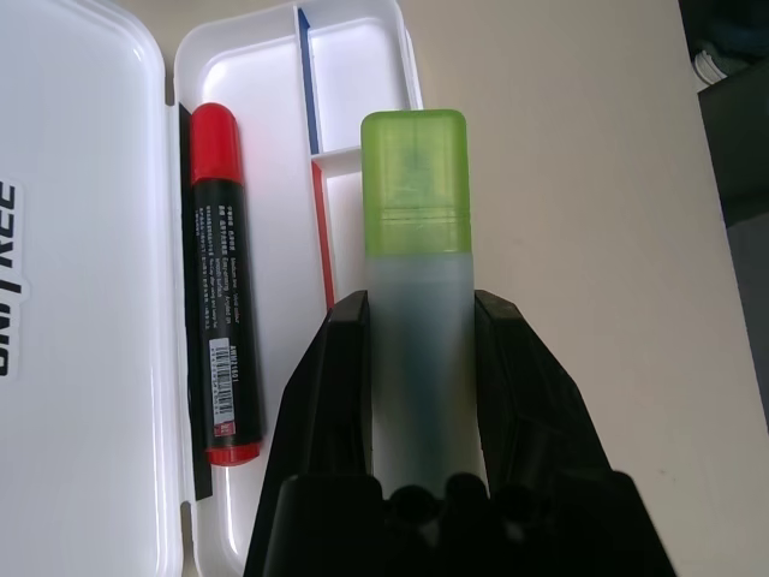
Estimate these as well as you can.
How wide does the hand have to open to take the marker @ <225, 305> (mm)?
16mm
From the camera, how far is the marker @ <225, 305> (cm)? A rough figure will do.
15cm
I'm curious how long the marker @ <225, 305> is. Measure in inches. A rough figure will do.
5in
